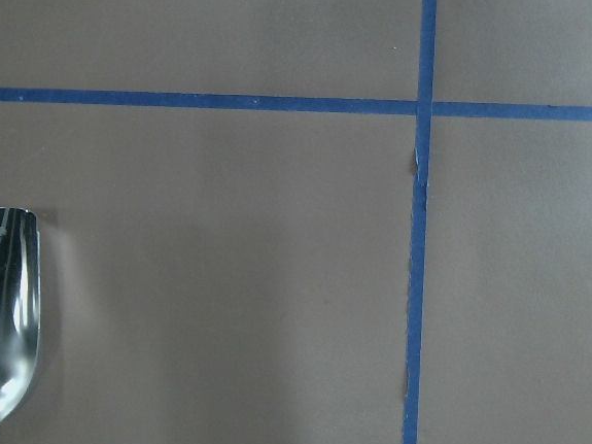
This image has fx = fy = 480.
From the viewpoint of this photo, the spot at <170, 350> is 34.4 centimetres away.
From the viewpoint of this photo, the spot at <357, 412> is 34.0 centimetres away.
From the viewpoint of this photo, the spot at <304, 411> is 34.1 centimetres away.
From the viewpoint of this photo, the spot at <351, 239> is 33.7 centimetres away.
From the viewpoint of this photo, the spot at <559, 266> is 33.2 centimetres away.
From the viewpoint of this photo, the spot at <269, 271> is 34.0 centimetres away.
